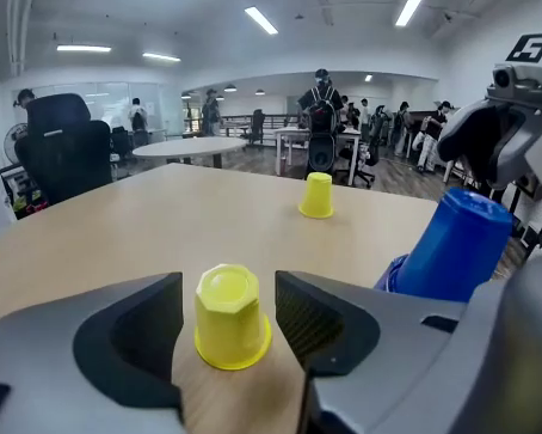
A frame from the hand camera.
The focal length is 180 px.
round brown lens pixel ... Can't see any round brown lens
